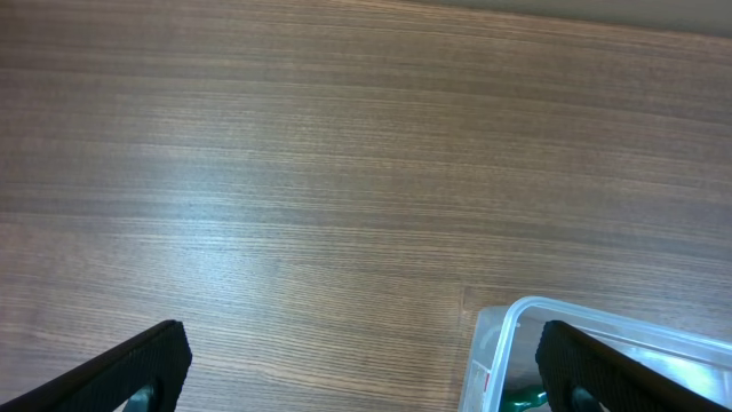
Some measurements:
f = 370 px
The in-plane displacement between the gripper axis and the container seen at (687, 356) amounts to 27.2 cm right and 17.8 cm down.
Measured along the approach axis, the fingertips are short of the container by 15.4 cm.
